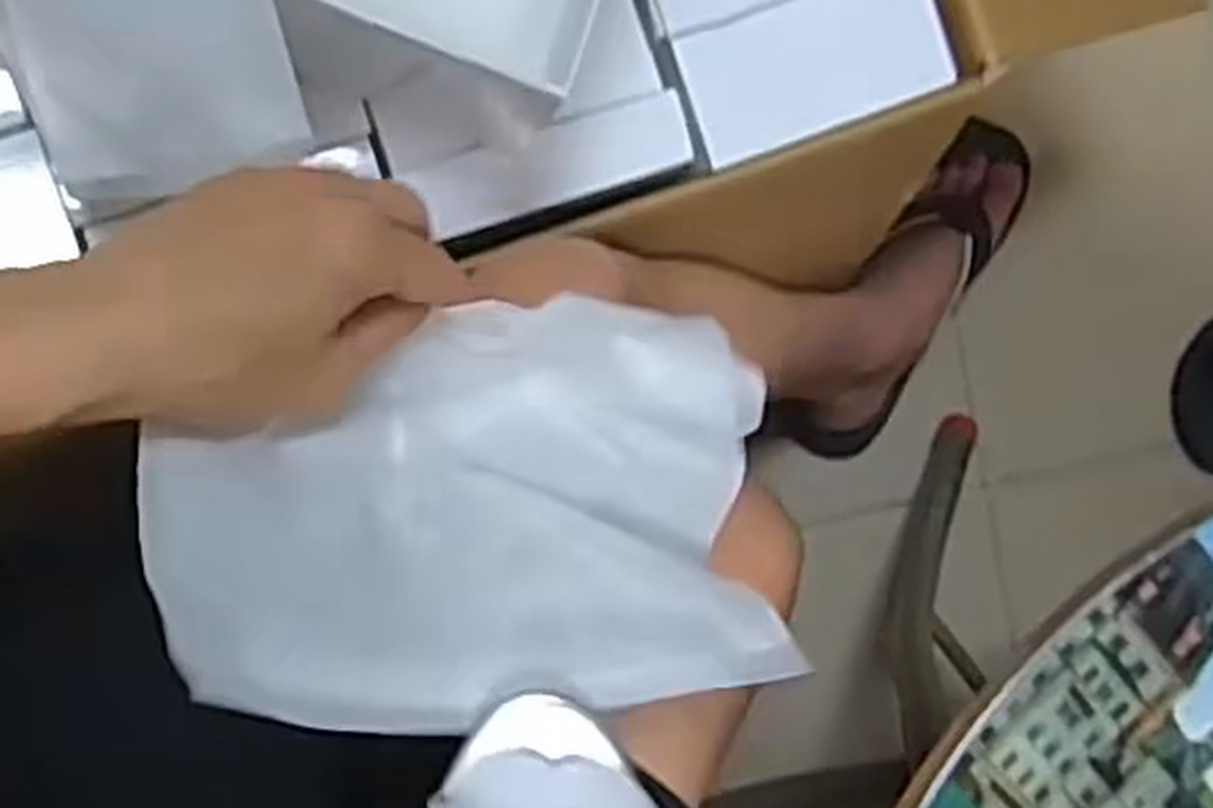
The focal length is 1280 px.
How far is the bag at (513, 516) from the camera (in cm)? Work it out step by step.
Endpoints: (136, 520), (759, 427)
Real size ≈ 20.8 cm
Size in the image = √((759 − 136)² + (520 − 427)²) = 630 px
Distance = focal length × real size ÷ size in the image = 1280 × 20.8 ÷ 630 = 42.3 cm
